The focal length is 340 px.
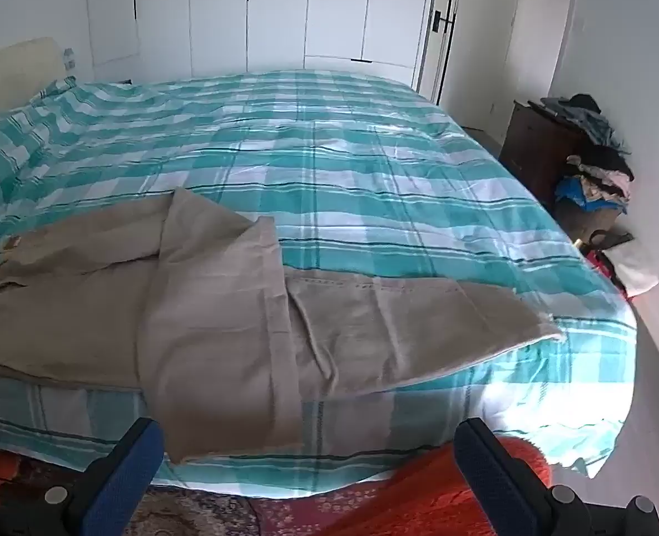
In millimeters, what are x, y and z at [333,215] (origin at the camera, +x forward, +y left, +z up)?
(582, -8, 90)

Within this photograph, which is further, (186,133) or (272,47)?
(272,47)

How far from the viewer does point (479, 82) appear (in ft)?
8.210

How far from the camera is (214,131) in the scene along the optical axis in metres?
0.869

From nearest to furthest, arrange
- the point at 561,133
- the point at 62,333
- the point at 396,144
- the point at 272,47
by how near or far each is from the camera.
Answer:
1. the point at 62,333
2. the point at 396,144
3. the point at 561,133
4. the point at 272,47

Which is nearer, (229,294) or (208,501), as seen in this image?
(229,294)

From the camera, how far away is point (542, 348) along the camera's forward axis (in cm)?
36.2

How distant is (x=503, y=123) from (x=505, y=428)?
10.088 ft

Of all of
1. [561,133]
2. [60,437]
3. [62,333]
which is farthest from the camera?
[561,133]

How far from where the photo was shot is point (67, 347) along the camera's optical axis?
0.314 m

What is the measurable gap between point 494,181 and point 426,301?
45.2cm

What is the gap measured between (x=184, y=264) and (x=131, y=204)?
1.002 ft

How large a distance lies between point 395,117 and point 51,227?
1.009 m

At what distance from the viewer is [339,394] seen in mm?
309

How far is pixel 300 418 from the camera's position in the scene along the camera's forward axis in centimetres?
29.4

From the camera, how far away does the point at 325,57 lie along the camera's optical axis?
205.9 centimetres

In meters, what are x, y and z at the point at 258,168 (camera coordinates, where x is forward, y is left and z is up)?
(0.692, 0.146, 0.213)

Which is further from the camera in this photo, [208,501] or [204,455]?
[208,501]

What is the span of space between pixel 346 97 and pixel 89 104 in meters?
1.072

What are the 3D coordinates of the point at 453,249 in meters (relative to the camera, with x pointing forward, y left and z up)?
(0.542, -0.205, 0.035)

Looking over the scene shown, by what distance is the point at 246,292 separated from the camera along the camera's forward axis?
1.235ft

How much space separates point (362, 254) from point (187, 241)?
0.252 metres

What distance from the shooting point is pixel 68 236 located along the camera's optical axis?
507mm
